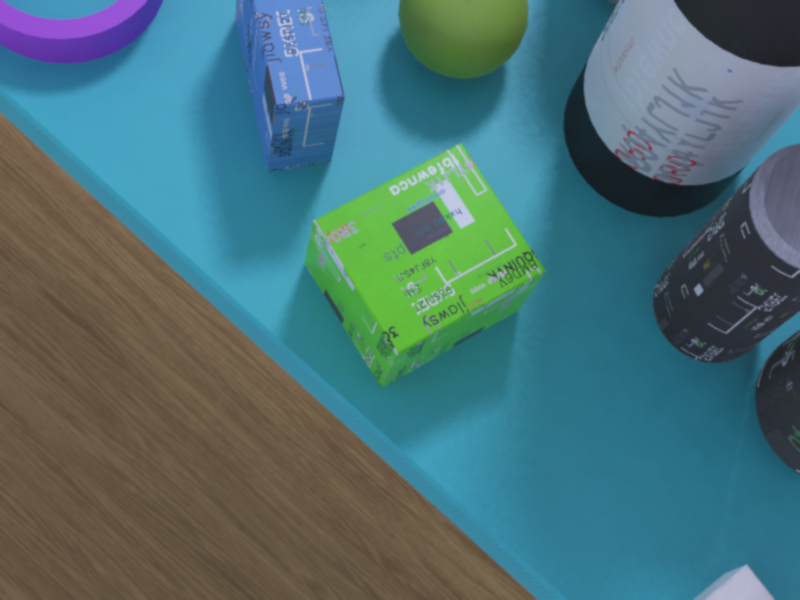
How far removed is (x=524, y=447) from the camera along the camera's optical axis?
2.139ft

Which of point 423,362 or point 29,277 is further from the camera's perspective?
point 29,277

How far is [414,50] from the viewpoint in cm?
67.7

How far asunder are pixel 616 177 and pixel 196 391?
94.8 centimetres

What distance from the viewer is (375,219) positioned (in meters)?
0.617

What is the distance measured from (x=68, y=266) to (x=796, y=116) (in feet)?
3.338

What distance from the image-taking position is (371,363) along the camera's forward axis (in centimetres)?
64.5

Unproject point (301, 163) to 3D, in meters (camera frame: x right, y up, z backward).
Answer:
(-0.045, 0.062, -0.675)

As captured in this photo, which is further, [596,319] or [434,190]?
[596,319]

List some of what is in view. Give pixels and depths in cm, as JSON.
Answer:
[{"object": "can", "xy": [737, 268], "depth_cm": 58.1}]

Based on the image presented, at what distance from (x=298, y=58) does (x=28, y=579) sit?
0.991 m

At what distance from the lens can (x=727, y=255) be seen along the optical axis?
0.584 metres

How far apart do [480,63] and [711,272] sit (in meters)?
0.148

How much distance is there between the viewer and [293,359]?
0.653 m

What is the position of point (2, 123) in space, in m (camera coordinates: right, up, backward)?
(-0.435, 0.193, -1.618)

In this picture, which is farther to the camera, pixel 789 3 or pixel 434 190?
pixel 434 190

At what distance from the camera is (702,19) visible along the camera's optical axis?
542mm

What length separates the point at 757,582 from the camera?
0.616 meters
